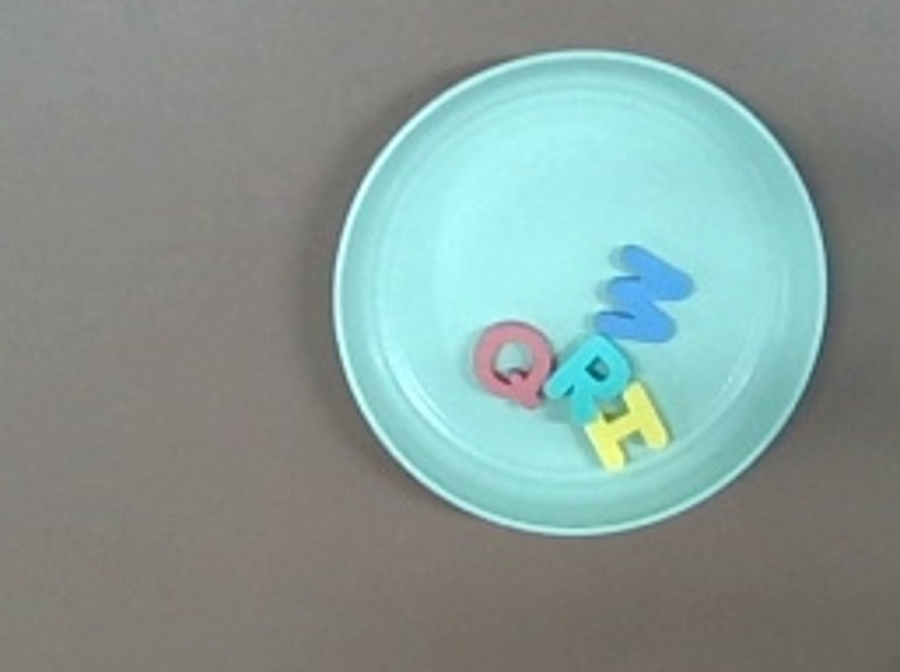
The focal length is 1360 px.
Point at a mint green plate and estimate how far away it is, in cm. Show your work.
Pixel: (555, 159)
Edges: (334, 294), (828, 294)
Size in the image = 828 - 334 = 494 px
Physical size ≈ 20.0 cm
Distance = focal length * physical size / size in the image = 1360 * 20.0 / 494 = 55.1 cm
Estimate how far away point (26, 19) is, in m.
0.536
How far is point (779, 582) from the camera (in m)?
0.611
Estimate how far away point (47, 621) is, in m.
0.599
